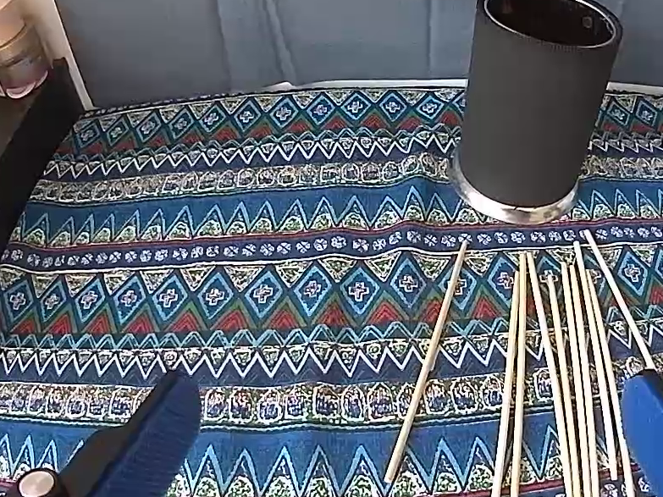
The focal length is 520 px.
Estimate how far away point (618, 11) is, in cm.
48.2
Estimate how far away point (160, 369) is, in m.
0.327
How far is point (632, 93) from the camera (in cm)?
55.7
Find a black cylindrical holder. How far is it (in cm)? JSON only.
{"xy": [544, 46], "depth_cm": 31.4}
